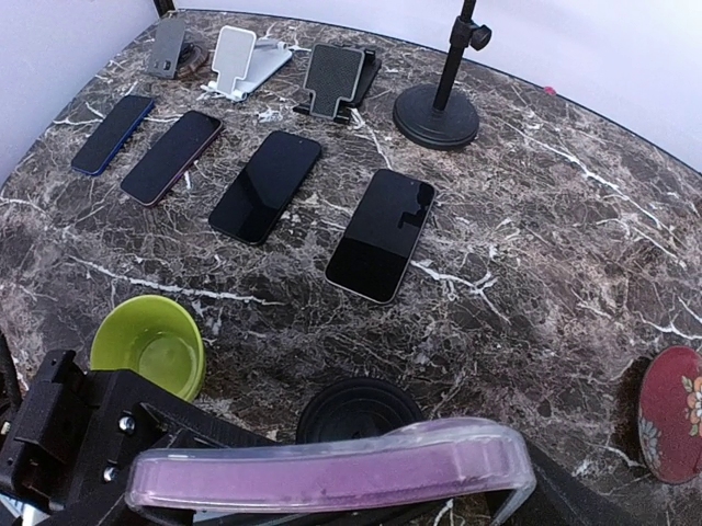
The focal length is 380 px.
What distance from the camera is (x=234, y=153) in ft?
1.42

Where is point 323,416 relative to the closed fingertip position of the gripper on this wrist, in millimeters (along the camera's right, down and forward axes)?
(-15, 78, 209)

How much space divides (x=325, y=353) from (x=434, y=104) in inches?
12.70

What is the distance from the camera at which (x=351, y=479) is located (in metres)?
0.05

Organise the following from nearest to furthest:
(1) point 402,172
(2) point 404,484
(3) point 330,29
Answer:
(2) point 404,484, (1) point 402,172, (3) point 330,29

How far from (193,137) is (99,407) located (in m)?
0.40

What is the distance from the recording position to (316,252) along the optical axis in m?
0.38

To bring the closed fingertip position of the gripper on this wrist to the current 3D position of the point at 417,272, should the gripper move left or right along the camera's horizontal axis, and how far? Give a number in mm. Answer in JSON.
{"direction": "right", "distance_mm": 75}

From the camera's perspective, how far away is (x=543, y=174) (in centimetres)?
41.7

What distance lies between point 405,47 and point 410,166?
0.825 feet

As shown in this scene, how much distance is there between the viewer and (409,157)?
0.42 meters

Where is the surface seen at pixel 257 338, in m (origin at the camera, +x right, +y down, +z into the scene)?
(-0.077, 0.069, 0.339)

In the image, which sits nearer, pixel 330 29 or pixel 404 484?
pixel 404 484

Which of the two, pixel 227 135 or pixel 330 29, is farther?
pixel 330 29

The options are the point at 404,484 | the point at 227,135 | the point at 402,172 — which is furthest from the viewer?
the point at 227,135

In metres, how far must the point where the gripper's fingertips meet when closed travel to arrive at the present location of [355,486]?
0.05

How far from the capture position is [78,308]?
0.35 meters

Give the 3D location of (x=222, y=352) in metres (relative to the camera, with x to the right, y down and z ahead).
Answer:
(-0.111, 0.082, 0.333)

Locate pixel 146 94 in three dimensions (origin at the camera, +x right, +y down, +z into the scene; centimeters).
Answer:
(-30.3, -26.4, 49.3)

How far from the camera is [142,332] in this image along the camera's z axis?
0.32 metres

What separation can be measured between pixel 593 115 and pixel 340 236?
1.496 feet

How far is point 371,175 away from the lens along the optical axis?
414 millimetres

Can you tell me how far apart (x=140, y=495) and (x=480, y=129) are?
0.50m

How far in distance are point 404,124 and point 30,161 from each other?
58.3 centimetres

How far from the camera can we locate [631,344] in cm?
32.4

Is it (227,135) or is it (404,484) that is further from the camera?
(227,135)

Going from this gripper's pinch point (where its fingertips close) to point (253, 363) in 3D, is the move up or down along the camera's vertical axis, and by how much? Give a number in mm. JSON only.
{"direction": "down", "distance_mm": 38}
